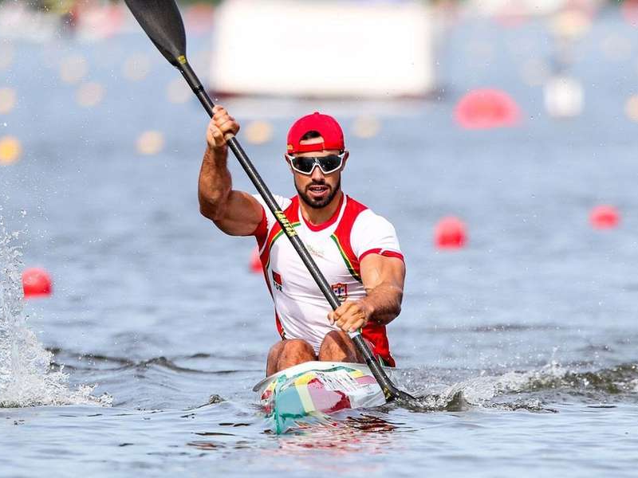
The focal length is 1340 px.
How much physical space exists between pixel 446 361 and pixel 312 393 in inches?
127

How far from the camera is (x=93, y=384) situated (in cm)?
914

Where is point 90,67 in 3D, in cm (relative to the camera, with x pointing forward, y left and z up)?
(6009, 1020, 767)

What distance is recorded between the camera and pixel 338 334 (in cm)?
752

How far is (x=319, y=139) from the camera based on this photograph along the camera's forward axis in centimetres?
739

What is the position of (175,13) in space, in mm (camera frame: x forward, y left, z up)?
(8325, 886, 1394)

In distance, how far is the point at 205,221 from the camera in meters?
17.3

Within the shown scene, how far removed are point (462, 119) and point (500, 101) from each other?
208cm

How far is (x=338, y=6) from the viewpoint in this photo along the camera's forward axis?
33.7 m

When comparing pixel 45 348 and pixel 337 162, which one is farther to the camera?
pixel 45 348

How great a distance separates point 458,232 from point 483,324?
146 inches

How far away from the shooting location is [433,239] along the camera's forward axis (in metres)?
15.8

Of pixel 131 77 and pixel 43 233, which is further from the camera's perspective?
pixel 131 77

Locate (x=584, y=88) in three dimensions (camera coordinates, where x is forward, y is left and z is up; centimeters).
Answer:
(4770, -945, 537)

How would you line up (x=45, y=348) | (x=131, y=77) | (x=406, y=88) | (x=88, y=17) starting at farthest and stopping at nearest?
(x=131, y=77) > (x=88, y=17) > (x=406, y=88) > (x=45, y=348)

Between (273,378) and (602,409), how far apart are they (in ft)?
7.14

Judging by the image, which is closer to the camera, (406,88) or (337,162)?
(337,162)

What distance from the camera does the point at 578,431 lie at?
7449 millimetres

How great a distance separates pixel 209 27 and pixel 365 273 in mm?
73936

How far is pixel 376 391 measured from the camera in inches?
299

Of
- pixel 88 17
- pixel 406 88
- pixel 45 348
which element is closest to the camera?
pixel 45 348

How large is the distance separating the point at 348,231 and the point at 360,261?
0.20 m

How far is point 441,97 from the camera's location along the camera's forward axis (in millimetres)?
38576
